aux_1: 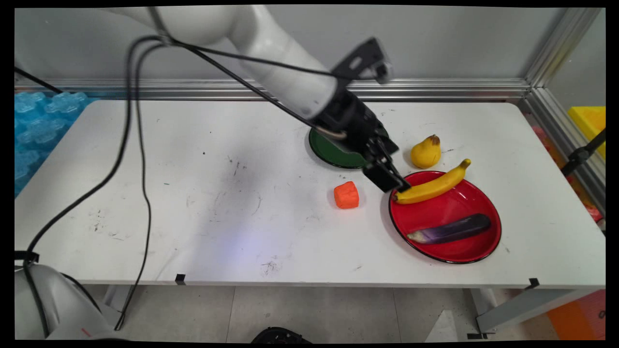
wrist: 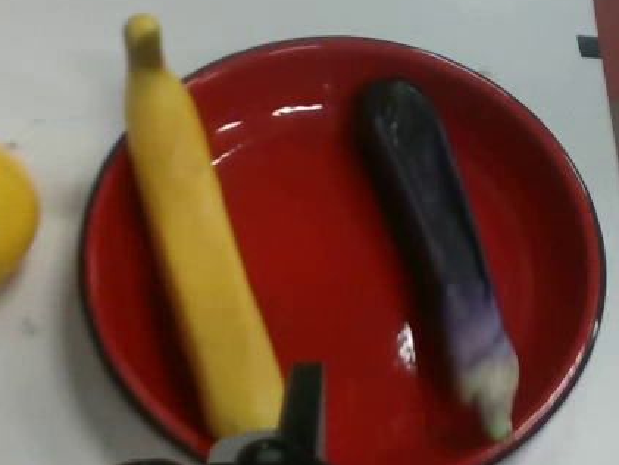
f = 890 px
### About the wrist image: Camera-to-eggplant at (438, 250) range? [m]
About 0.421 m.

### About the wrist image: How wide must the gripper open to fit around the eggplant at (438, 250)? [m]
About 0.037 m.

